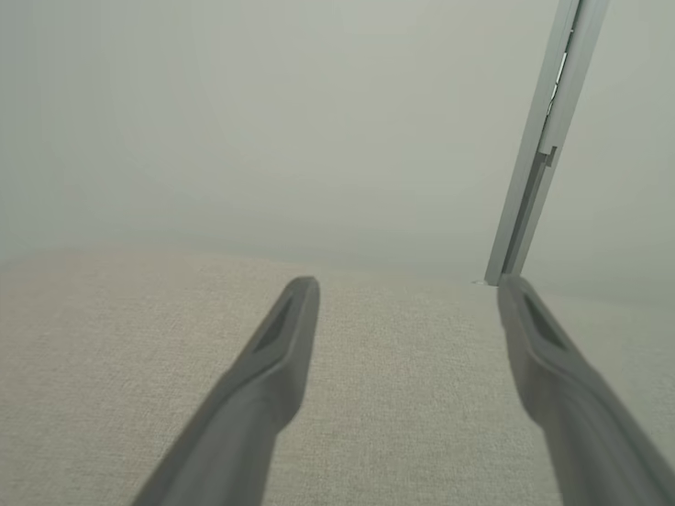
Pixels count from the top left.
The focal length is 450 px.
**Question:** What depth does the camera see pixel (106, 442) at? Round it.
**Answer:** 28 cm

**Question:** Less than 50 cm from the camera: is that where pixel (480, 415) is?
**Answer:** Yes

**Question:** Tell me how far it is between pixel (5, 176) and pixel (157, 206). Round it.
**Answer:** 22 cm

**Question:** What's the distance from my viewpoint to pixel (157, 206)? Round it.
**Answer:** 76 cm

**Question:** Depth of pixel (5, 176) from the viewer? Round it.
**Answer:** 75 cm

**Question:** Please verify whether the lens is less than 30 cm from pixel (650, 91).
**Answer:** No

**Question:** From where this photo was taken, how far away is pixel (1, 109)? Round it.
**Answer:** 69 cm

